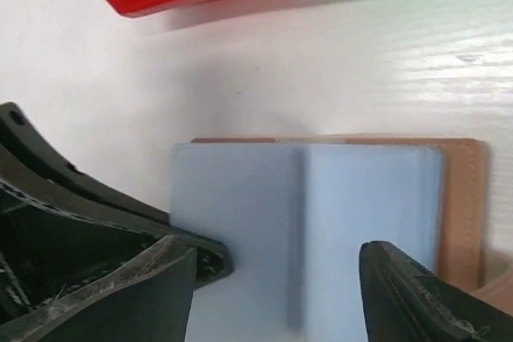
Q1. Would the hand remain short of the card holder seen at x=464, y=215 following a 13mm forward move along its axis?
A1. Yes

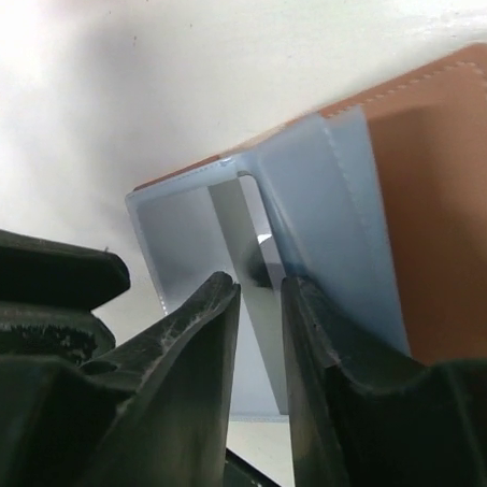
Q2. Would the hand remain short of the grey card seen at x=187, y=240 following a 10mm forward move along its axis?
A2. Yes

